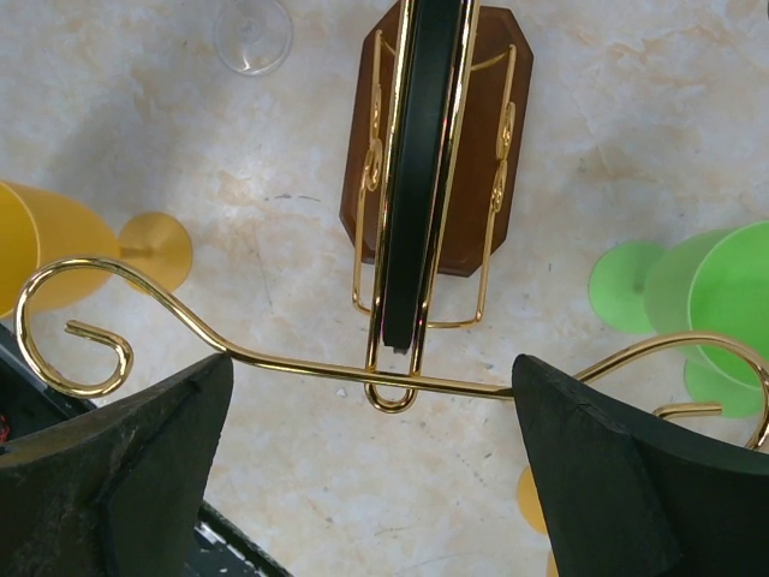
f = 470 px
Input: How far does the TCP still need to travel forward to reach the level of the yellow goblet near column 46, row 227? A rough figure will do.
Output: About 12 centimeters
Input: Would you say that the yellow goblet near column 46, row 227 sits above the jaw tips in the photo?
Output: Yes
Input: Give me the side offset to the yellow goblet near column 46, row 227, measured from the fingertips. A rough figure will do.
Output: Left 19 centimeters
